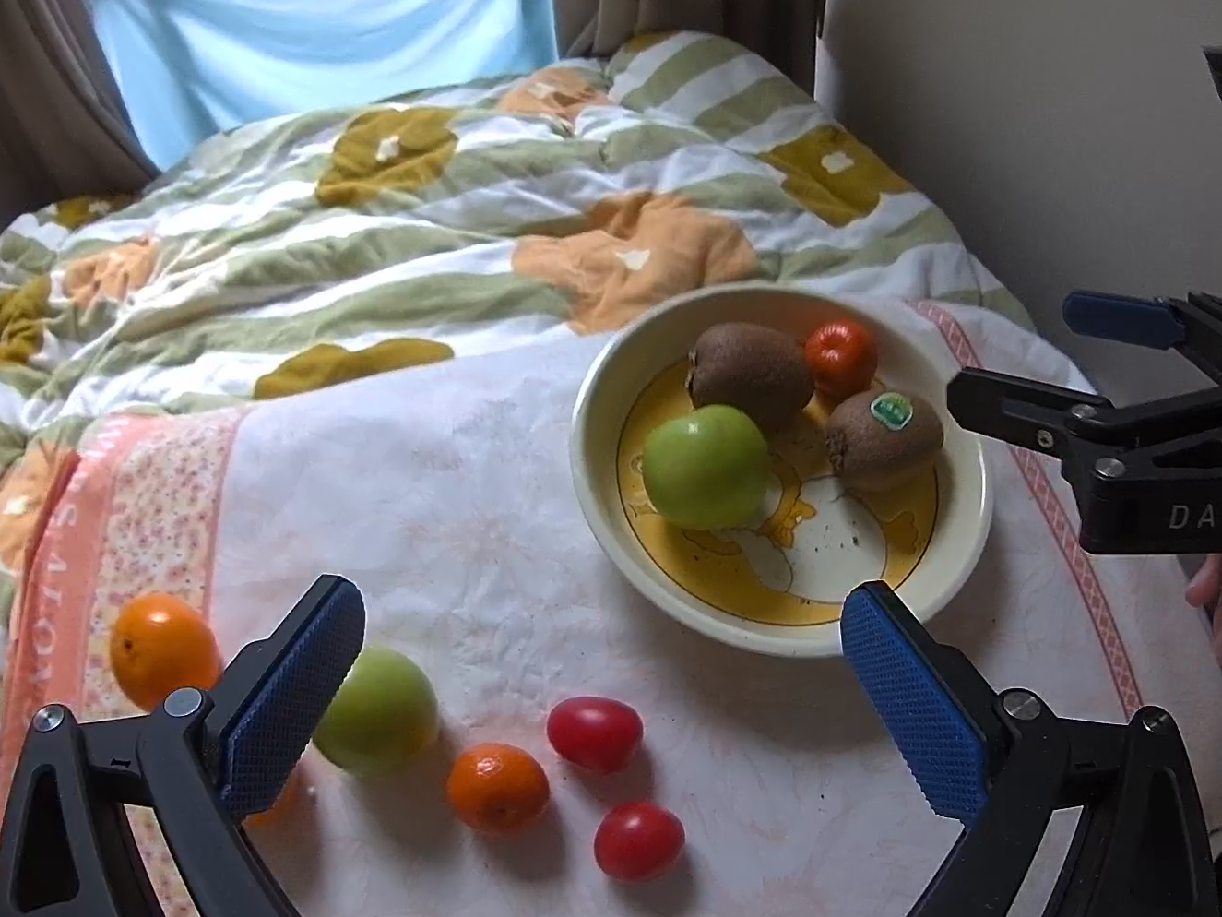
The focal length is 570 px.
Q: Between the bowl seen at (769, 587) and the red cherry tomato seen at (595, 732), which is tinier in actual size?
A) the bowl
B) the red cherry tomato
A: B)
Q: On the screen, to get to the red cherry tomato seen at (595, 732), which vertical direction does the bowl seen at (769, 587) need to take?
A) up
B) down
A: B)
Q: If the gripper fingers can only open to 20 millimeters, is the green apple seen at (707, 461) narrow enough to fit between them?
A) Yes
B) No
A: B)
Q: The red cherry tomato seen at (595, 732) doesn't move. Which direction in the frame, up or down, does the green apple have to travel to reach it?
A) up
B) down
A: B)
